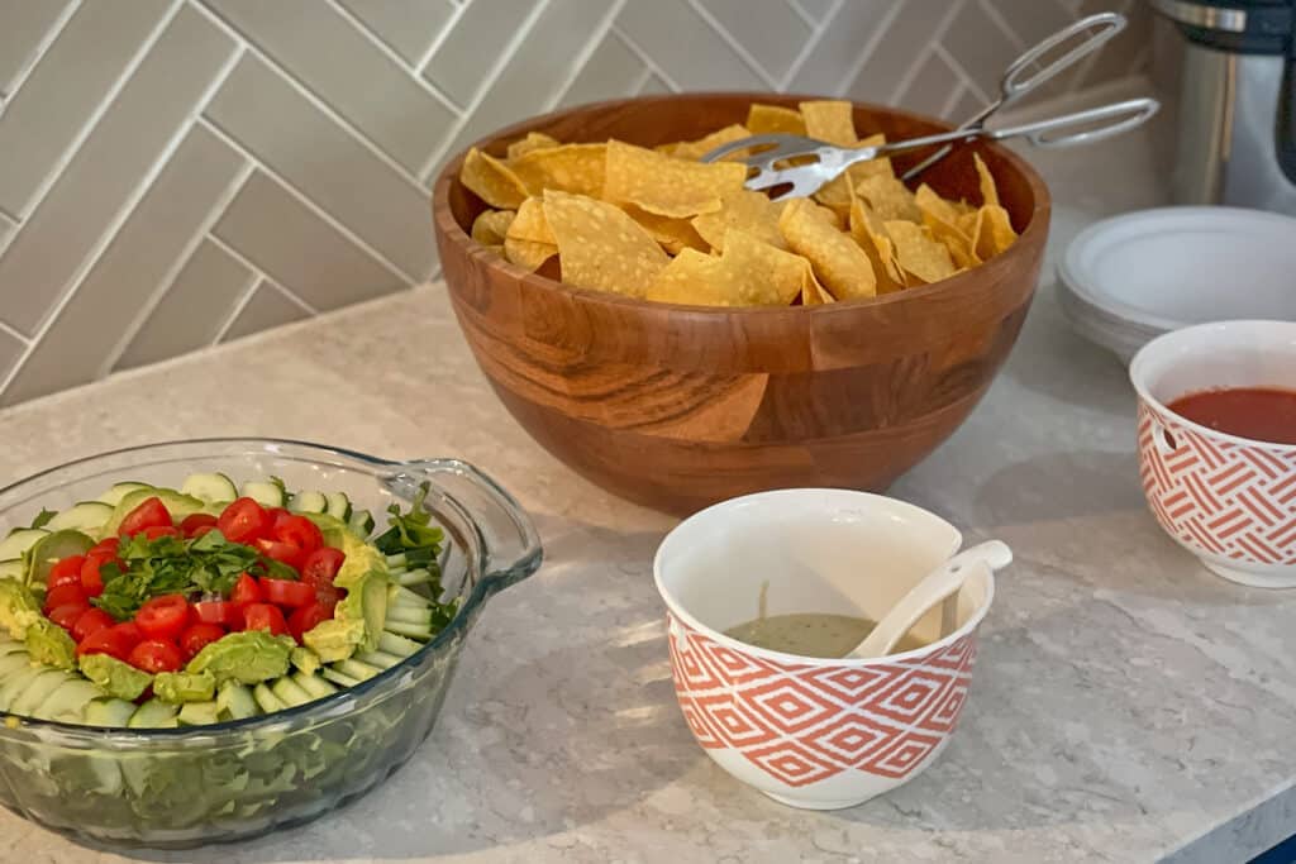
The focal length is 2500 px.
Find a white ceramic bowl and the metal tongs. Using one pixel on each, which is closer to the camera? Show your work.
White ceramic bowl: at (811, 696), depth ≈ 104.8 cm
Metal tongs: at (973, 128), depth ≈ 138.2 cm
Compare the depths: 104.8 < 138.2
Answer: white ceramic bowl
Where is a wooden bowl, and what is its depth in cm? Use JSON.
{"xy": [739, 363], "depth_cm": 118.1}
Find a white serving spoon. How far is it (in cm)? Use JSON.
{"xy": [930, 596], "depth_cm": 108.6}
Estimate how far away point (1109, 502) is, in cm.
132.3
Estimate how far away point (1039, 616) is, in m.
1.224
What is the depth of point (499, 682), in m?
1.184
